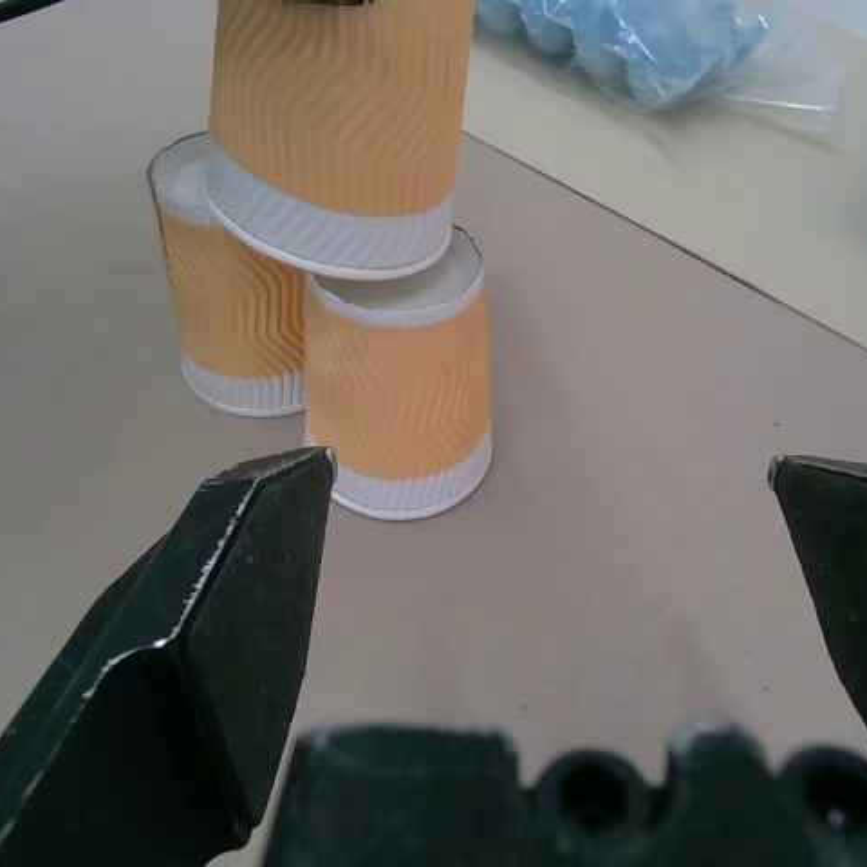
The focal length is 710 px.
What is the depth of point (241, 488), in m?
0.07
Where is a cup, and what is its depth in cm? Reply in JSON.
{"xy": [398, 347], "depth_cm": 21.4}
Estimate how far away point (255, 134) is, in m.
0.19
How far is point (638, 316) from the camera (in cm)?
35.7
